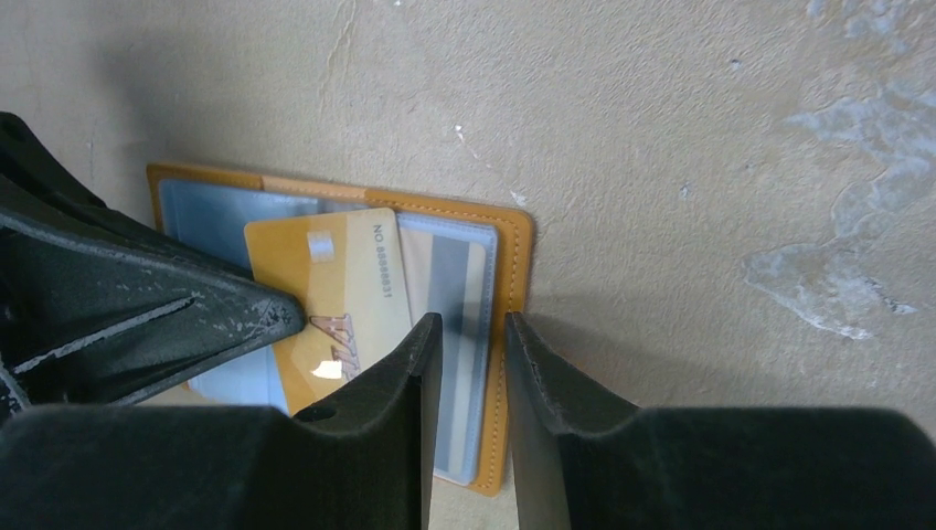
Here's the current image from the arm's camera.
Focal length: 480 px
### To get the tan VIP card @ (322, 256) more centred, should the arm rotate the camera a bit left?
yes

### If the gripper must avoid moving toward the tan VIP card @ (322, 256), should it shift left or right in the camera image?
right

